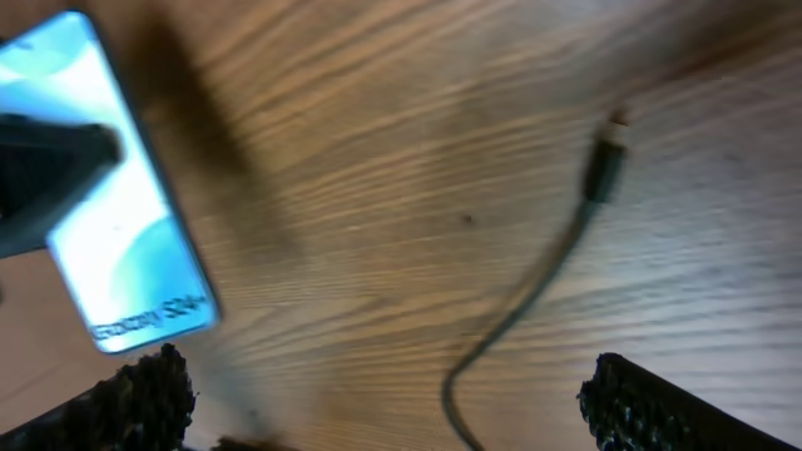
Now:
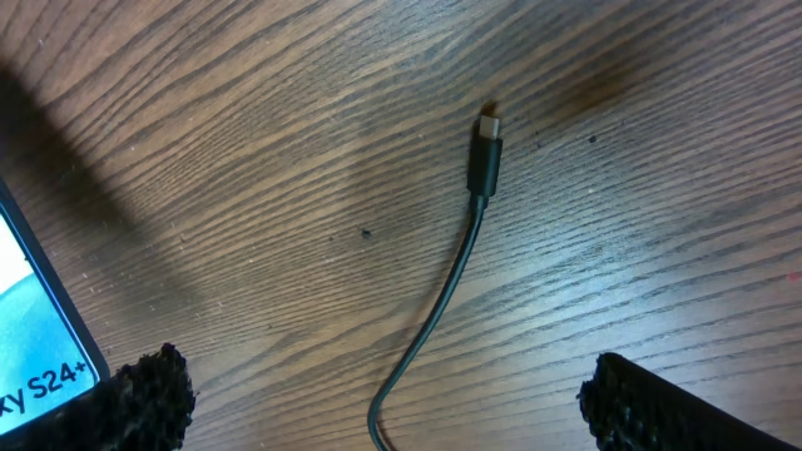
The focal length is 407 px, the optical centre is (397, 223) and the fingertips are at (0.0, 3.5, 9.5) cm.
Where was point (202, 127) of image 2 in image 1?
[325, 102]
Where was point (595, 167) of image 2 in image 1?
[730, 187]
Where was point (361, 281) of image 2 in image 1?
[456, 262]
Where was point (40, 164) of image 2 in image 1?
[189, 120]
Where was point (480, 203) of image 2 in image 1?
[590, 207]
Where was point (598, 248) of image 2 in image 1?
[715, 271]
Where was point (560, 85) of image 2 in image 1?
[707, 98]
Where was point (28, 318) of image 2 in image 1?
[164, 252]
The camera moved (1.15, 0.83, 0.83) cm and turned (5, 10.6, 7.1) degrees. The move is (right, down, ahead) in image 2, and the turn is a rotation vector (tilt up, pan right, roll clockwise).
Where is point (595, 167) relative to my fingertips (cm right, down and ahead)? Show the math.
In image 1: (730, 187)
Lens distortion: small
Corrected for the turn = (730, 187) rotated by (-5, -10.6, -7.1) degrees = (614, 193)
Shift in y = 193 - 167 = 26 px
Pixels from centre = 193 - 223 = -30 px
Depth = (focal length · move down - pixels from centre · move ahead) / shift = (407 · 0.83 - (-30) · 0.83) / 26 = (337.81 - (-24.9)) / 26 = 362.71 / 26 = 14.0 cm
Right of the camera = (x - centre x) · depth / focal length = (595 - 397) · 14.0 / 407 = 6.8 cm
Down from the camera = (y - centre y) · depth / focal length = (167 - 223) · 14.0 / 407 = -1.9 cm
From the fingertips = (right, down, depth) - fingertips = (6.8, -1.9, 14.0) - (0.0, 3.5, 9.5) = (6.8, -5.4, 4.5) cm
Between the fingers? no
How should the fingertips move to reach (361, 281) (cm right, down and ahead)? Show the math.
In image 1: (456, 262)
Lens distortion: small
Corrected for the turn = (456, 262) rotated by (-5, -10.6, -7.1) degrees = (387, 295)
Shift in x = 387 - 361 = 26 px
Pixels from centre = 387 - 397 = -10 px
Depth = (focal length · move right - pixels from centre · move ahead) / shift = (407 · 1.15 - (-10) · 0.83) / 26 = (468.05 - (-8.3)) / 26 = 476.35 / 26 = 18.3 cm
Right of the camera = (x - centre x) · depth / focal length = (361 - 397) · 18.3 / 407 = -1.6 cm
Down from the camera = (y - centre y) · depth / focal length = (281 - 223) · 18.3 / 407 = 2.6 cm
From the fingertips = (right, down, depth) - fingertips = (-1.6, 2.6, 18.3) - (0.0, 3.5, 9.5) = (-1.6, -0.9, 8.8) cm
Between the fingers? no
